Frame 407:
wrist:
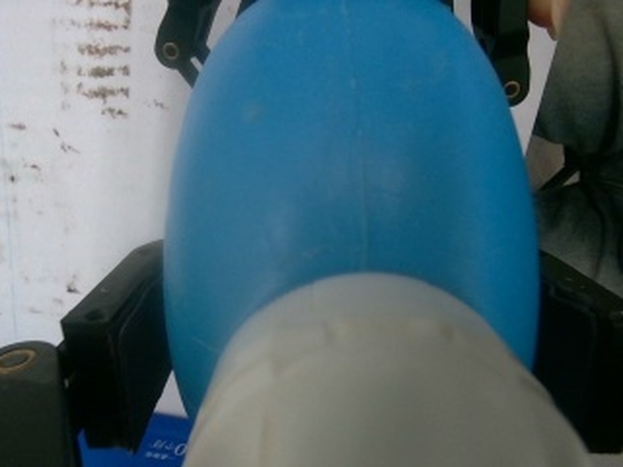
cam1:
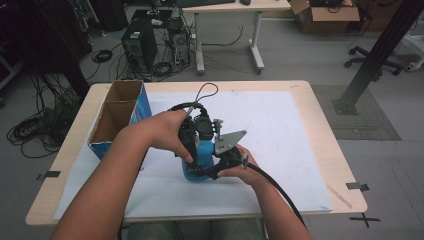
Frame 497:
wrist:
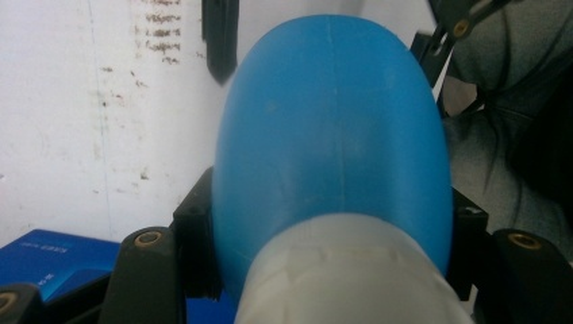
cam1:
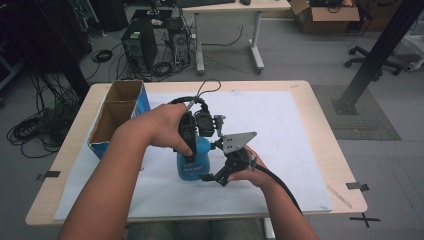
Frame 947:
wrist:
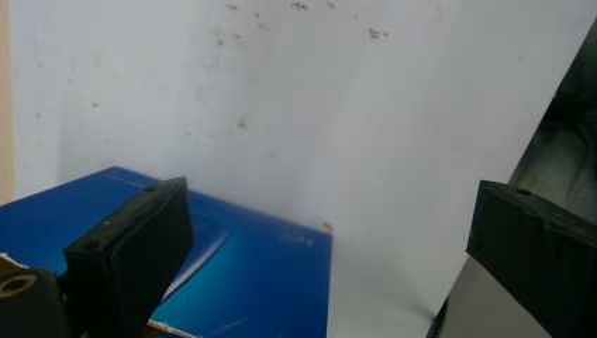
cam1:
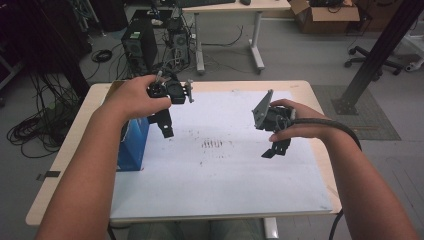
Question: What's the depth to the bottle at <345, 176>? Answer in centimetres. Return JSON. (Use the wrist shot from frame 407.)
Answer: {"result_cm": 6.6}

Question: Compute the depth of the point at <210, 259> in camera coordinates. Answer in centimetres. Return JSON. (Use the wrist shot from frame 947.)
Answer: {"result_cm": 22.9}

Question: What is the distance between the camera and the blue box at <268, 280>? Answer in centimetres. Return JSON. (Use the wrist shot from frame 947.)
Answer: {"result_cm": 22.6}

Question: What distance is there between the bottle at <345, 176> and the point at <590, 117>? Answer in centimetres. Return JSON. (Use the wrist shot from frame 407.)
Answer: {"result_cm": 38.0}

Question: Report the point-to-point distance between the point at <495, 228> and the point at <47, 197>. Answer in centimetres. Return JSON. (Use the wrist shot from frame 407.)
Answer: {"result_cm": 26.2}

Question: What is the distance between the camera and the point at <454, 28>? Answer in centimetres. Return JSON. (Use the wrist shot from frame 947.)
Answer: {"result_cm": 25.3}

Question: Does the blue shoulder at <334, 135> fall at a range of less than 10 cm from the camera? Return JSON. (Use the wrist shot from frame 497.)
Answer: {"result": true}

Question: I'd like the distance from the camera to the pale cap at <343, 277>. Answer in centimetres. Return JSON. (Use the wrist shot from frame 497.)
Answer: {"result_cm": 4.8}

